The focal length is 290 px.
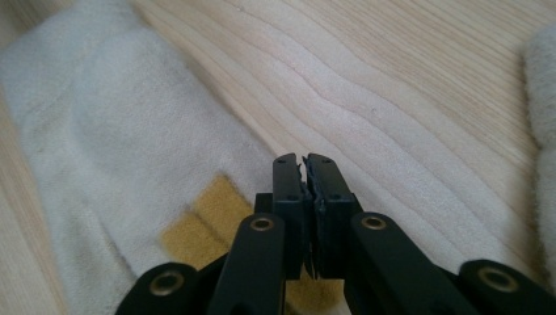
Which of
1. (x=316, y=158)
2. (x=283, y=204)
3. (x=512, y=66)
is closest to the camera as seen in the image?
(x=283, y=204)

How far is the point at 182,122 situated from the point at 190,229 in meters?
0.041

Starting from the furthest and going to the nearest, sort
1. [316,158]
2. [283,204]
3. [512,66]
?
[512,66] > [316,158] > [283,204]

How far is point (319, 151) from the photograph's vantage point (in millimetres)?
125

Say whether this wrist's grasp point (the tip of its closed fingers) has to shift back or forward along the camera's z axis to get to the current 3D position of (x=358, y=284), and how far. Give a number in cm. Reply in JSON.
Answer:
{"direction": "back", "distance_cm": 4.6}

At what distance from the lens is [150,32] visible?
0.124 meters

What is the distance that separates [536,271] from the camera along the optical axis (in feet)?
0.335

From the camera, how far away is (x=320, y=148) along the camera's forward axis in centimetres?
12.5

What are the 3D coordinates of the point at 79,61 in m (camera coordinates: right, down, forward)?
(-0.096, -0.047, 0.137)

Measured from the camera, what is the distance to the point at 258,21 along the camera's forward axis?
0.496 ft

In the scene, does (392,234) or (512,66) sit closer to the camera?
(392,234)

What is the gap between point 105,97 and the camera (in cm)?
11.7

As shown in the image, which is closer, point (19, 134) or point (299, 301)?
point (299, 301)

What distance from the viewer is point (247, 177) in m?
0.111

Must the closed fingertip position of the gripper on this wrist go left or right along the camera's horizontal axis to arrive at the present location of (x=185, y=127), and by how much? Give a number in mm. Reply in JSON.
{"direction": "left", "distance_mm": 45}

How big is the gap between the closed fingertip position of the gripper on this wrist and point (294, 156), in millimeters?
12

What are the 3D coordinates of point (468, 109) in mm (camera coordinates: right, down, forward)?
(83, -21, 123)

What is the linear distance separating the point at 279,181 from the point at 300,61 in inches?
3.15

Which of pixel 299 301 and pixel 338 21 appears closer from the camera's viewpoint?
pixel 299 301

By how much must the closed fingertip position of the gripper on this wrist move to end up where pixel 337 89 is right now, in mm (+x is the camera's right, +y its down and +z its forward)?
(19, -38, 21)

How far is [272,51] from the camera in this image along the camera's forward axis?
0.473 ft

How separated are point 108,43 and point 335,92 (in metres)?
0.102

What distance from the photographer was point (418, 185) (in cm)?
11.6

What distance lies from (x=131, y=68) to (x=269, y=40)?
6.8cm

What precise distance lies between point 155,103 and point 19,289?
0.101 m

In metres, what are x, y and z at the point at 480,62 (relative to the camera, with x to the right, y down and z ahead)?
(0.093, -0.043, 0.129)

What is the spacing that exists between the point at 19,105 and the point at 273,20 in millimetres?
132
